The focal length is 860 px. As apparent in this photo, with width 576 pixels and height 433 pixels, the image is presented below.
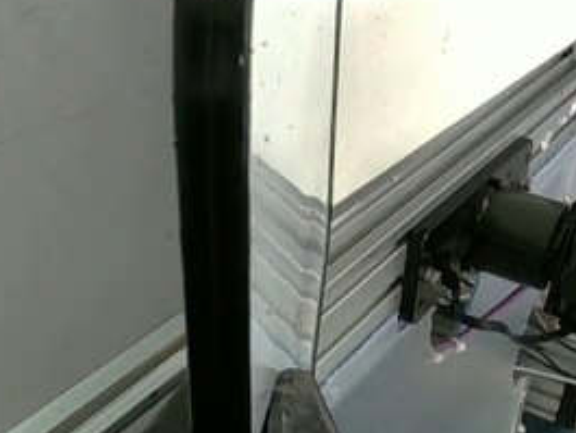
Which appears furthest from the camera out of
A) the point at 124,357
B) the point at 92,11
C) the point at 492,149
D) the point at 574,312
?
the point at 492,149

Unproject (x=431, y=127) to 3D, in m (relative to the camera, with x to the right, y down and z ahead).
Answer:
(0.083, -0.051, 0.503)

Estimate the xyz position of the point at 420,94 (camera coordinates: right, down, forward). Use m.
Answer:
(0.073, -0.066, 0.475)

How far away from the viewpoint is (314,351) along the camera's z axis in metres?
0.444

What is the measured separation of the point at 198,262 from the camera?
7.3 centimetres

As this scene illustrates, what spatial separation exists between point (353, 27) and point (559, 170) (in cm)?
47.4

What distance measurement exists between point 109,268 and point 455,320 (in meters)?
0.380

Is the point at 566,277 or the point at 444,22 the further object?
the point at 566,277

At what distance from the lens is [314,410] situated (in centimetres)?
11.7

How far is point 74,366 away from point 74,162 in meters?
0.072

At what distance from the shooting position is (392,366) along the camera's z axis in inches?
22.49

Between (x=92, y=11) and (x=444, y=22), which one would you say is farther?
(x=444, y=22)

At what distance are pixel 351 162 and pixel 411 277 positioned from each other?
14.2cm

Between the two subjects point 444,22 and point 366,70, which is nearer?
point 366,70

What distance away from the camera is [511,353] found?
35.33 inches

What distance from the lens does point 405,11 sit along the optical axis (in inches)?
16.82

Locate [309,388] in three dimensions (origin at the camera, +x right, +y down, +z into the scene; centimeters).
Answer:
(0.3, 2.6, 13.0)

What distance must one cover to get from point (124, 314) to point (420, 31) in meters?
0.234

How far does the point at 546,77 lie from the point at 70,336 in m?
0.534

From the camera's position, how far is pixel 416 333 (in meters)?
0.592

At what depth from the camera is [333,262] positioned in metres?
0.439

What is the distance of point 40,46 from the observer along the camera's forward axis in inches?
9.24

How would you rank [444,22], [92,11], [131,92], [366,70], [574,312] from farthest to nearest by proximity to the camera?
[574,312] > [444,22] > [366,70] > [131,92] > [92,11]
